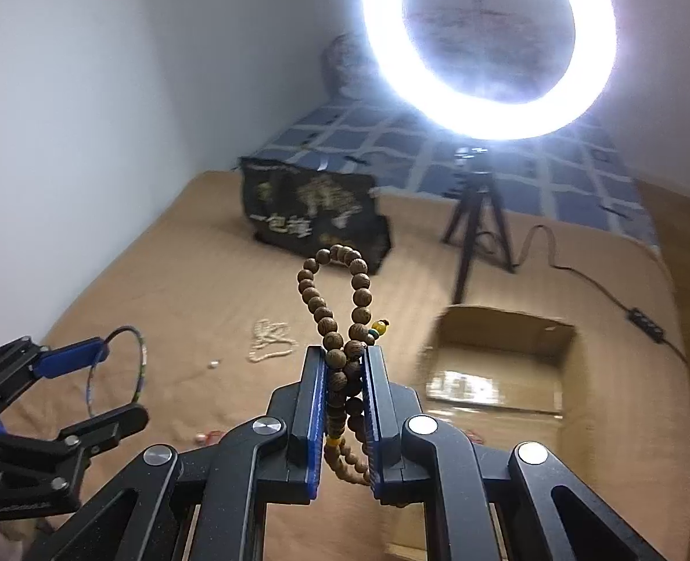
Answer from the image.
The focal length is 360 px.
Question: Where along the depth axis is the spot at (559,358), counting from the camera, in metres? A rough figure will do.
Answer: roughly 0.36 m

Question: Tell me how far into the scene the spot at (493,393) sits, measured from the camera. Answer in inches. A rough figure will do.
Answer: roughly 14 in

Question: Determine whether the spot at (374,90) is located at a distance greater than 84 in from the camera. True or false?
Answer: false

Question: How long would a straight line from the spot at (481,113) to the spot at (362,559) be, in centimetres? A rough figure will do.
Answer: roughly 45 cm

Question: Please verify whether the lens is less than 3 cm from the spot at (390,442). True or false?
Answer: false

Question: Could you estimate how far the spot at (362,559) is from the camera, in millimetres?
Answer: roughly 252 mm

